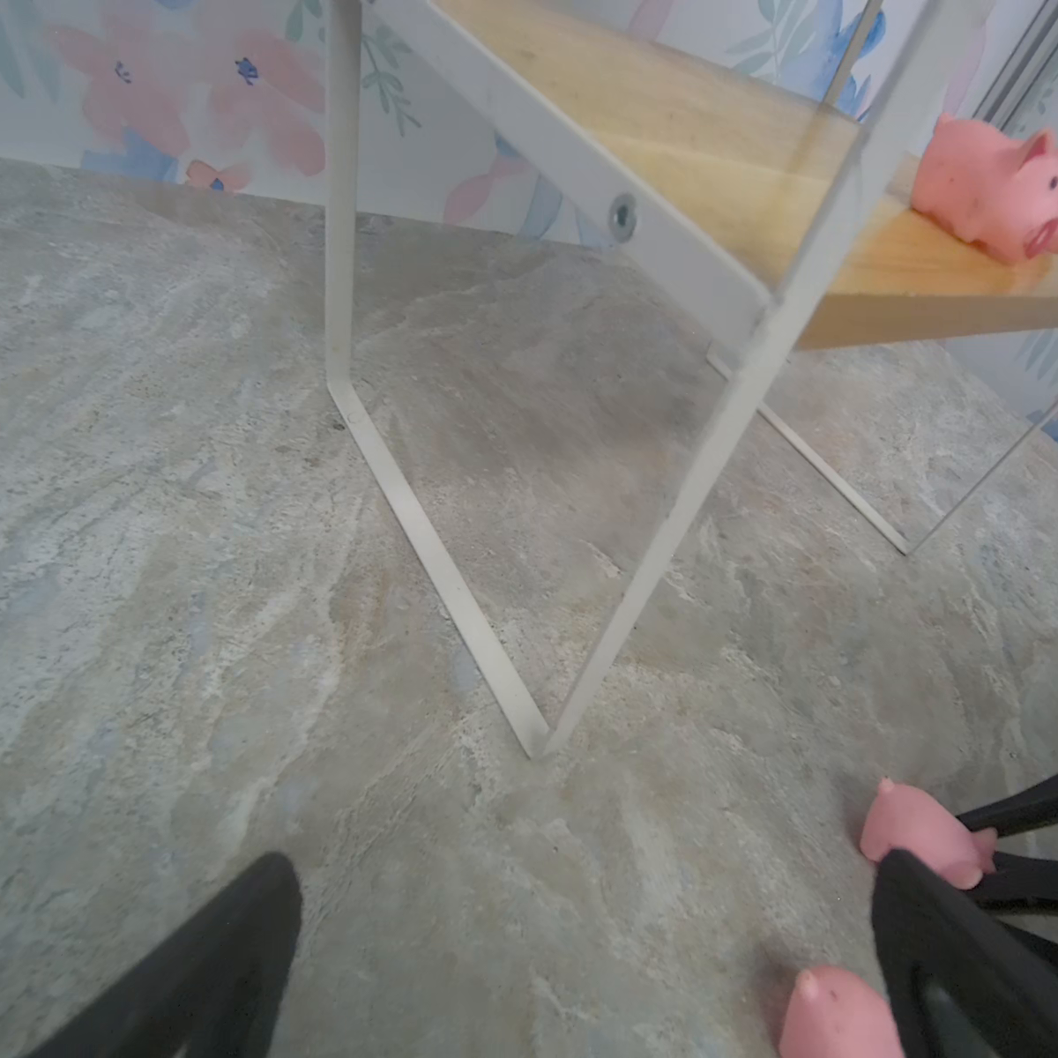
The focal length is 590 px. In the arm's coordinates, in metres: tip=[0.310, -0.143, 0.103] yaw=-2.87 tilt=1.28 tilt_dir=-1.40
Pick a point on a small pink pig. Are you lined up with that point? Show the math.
Small pink pig: at (909, 821)
Where the gripper would land, going straight down: (475, 1012)
Offset right in the image ≈ 0.148 m
Offset up in the image ≈ 0.055 m
Image right, in the arm's axes = (cos(yaw), sin(yaw)) = (cos(-2.87), sin(-2.87)) = (-0.963, -0.268)
Image up, in the arm's axes = (-sin(yaw), cos(yaw)) = (0.268, -0.963)
Move = offset right × image right + offset up × image up = 0.148 × (-0.963, -0.268) + 0.055 × (0.268, -0.963) = (-0.128, -0.093) m
New position = tip + move = (0.310, -0.143) + (-0.128, -0.093) = (0.182, -0.236) m
Distance to move = √((-0.128)² + (-0.093)²) = 0.158 m
Lined up (within 0.02 m)? 0.158 ≥ 0.02, so no
